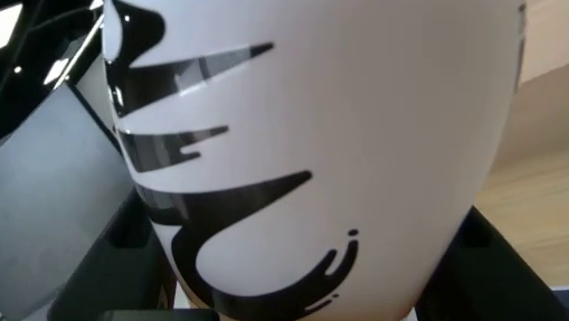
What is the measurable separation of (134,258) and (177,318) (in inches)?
0.78

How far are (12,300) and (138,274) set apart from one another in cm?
96.2

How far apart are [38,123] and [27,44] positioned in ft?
11.105

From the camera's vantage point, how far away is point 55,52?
359.0 centimetres

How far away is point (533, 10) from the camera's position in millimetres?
410

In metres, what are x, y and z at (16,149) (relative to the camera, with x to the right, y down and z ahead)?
(-0.474, -0.020, 0.621)

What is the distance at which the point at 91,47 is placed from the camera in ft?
12.187

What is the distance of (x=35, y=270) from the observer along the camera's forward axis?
751 mm

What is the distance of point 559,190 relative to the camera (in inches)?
12.80

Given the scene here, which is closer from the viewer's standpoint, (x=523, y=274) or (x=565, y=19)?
(x=523, y=274)

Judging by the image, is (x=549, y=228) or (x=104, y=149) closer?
(x=549, y=228)

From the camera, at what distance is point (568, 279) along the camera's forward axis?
10.70 inches

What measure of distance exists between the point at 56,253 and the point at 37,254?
38 mm

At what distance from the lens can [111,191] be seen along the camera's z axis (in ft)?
2.196

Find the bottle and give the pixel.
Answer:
(306,119)

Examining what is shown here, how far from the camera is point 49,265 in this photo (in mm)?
749

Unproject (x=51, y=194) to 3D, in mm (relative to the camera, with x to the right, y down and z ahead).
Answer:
(-439, 63, 671)
